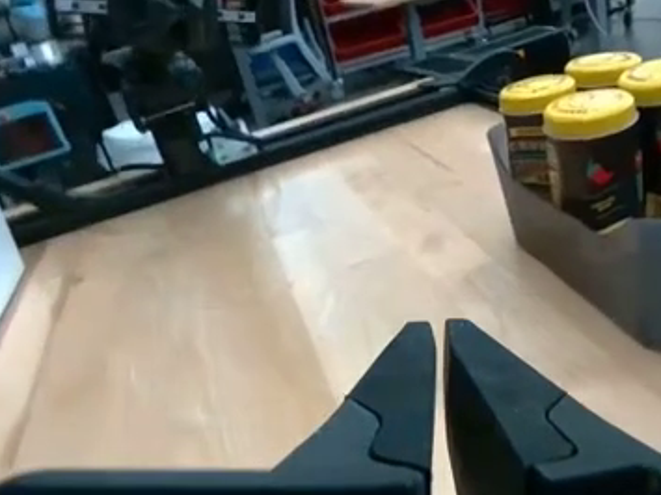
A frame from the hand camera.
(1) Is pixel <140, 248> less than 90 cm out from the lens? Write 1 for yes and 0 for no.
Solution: 1
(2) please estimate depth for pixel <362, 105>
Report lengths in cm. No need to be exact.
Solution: Estimated at 81 cm.
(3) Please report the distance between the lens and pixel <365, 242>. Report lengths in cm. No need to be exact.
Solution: 50 cm or so.
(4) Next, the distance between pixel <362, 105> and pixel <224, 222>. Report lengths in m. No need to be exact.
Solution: Close to 0.29 m.
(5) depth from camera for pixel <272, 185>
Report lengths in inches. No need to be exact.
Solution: 27 in, roughly.
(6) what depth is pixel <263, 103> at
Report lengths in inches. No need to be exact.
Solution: Approximately 120 in.
